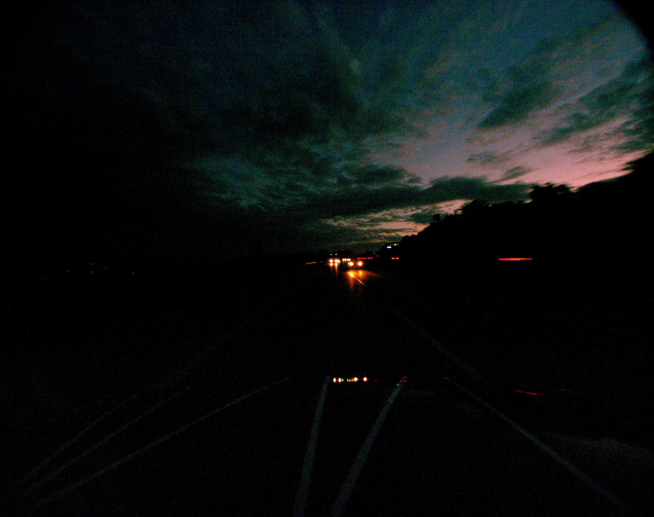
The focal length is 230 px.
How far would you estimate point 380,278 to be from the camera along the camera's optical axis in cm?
1772

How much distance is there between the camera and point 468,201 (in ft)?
203

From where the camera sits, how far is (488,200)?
5933 centimetres

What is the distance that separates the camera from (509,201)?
2096 inches

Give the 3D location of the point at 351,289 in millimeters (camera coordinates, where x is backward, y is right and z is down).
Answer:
(-11903, 1220, 1488)

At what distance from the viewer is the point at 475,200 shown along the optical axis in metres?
62.0

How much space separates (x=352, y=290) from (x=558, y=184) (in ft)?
160

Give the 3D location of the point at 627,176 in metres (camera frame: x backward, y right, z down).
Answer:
(-27.54, 35.94, -10.16)

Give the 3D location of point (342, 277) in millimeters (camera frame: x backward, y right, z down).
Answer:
(-19686, 1243, 1393)

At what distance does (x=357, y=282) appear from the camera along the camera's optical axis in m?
15.1

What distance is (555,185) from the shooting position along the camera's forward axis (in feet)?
133

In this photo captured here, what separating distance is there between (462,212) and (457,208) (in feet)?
12.8

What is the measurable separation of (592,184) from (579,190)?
5.59 feet

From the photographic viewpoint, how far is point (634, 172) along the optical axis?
26228 millimetres

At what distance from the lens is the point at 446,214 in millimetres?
77623
